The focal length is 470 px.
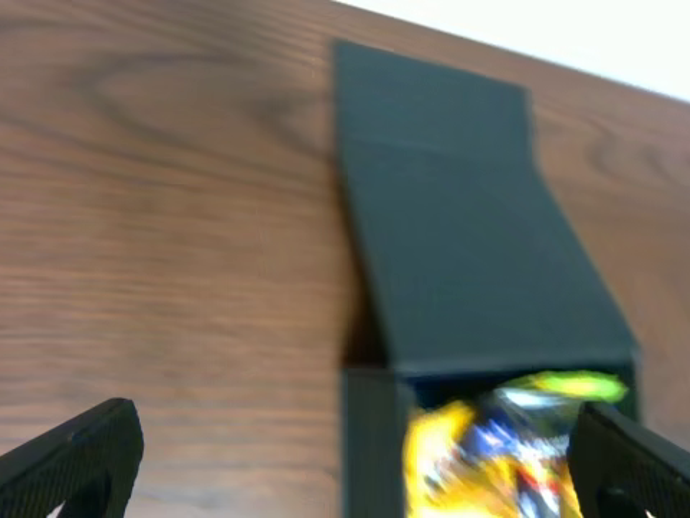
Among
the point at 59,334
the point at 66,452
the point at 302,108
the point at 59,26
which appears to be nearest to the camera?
the point at 66,452

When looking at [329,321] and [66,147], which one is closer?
[66,147]

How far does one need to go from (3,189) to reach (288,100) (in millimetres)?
181

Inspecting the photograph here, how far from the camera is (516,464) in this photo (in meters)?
0.311

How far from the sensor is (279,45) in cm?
33.6

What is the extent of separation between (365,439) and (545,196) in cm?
26.2

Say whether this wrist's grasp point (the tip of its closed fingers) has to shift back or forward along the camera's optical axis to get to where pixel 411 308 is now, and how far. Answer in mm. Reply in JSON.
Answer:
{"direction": "forward", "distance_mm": 175}

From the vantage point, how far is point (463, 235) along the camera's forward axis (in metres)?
0.332

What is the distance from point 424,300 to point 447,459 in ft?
0.292

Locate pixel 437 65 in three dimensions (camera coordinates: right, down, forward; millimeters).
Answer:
(79, -164, 394)

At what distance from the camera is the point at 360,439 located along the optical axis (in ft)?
0.954

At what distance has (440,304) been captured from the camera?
28.1 cm

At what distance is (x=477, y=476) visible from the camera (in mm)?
262

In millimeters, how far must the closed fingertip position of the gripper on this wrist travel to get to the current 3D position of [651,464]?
53

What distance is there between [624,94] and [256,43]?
0.404 m

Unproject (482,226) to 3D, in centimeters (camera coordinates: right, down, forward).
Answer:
(10.2, -2.4, 34.6)

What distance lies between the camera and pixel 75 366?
256 millimetres

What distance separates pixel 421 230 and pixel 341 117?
0.106 meters

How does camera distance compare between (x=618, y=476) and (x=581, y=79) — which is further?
(x=581, y=79)

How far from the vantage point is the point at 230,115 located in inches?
12.33

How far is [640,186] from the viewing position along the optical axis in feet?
1.595

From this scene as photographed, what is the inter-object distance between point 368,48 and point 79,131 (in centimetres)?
21.8

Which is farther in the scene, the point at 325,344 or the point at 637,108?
the point at 637,108

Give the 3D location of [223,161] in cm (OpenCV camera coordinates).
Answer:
(-7.9, -6.4, 30.7)

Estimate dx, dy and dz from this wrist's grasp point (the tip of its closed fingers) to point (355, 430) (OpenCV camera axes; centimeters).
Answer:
(0.7, 7.6, 20.3)

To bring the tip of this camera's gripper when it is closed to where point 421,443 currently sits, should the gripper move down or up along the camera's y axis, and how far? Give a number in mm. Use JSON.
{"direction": "down", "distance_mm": 63}

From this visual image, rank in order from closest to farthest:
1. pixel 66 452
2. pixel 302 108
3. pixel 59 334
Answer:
pixel 66 452, pixel 59 334, pixel 302 108
